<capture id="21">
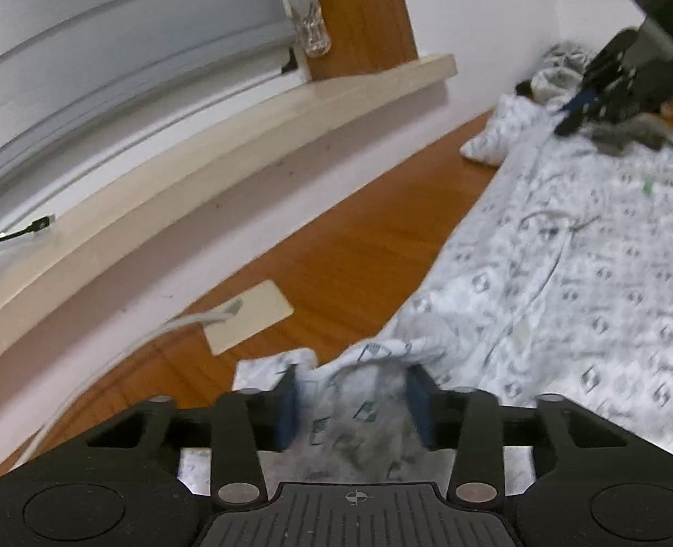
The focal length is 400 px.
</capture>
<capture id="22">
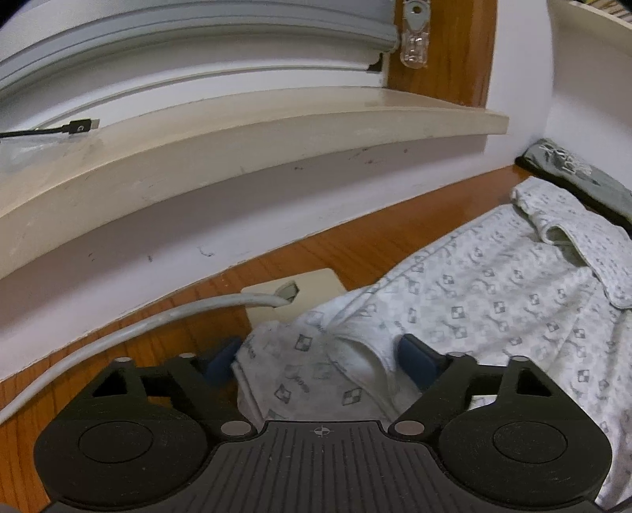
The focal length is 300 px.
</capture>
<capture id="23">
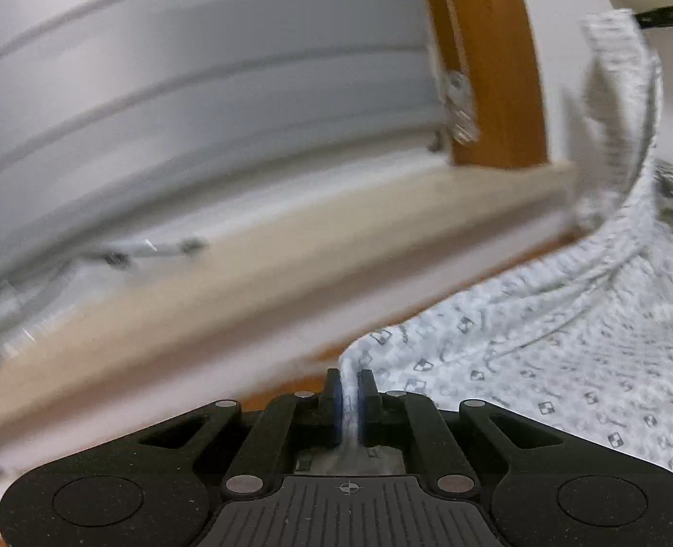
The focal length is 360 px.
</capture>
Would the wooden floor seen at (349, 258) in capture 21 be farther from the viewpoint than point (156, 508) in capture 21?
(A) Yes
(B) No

(A) Yes

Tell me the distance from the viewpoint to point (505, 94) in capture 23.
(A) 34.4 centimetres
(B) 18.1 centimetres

(A) 34.4 centimetres

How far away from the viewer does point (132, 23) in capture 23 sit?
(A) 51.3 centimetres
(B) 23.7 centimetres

(B) 23.7 centimetres

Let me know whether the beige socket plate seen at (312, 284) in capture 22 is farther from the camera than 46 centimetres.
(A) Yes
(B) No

(B) No

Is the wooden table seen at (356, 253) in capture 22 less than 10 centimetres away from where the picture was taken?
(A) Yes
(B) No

(B) No

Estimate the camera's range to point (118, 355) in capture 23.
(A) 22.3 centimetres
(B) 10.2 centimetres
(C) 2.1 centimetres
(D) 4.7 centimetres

(A) 22.3 centimetres

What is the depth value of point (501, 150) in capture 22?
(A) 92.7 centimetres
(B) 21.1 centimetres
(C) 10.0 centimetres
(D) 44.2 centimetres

(D) 44.2 centimetres

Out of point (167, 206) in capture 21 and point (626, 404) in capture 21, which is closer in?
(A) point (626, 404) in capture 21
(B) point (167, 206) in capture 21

(A) point (626, 404) in capture 21

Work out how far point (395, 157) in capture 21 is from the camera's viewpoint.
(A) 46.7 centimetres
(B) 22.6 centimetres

(A) 46.7 centimetres

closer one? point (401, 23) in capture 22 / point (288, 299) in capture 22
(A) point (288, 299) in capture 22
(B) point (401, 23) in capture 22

(A) point (288, 299) in capture 22

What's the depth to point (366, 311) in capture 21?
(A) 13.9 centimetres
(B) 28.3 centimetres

(B) 28.3 centimetres

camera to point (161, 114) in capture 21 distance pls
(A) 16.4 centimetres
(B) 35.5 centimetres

(B) 35.5 centimetres

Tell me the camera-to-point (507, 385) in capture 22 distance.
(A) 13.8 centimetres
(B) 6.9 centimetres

(B) 6.9 centimetres

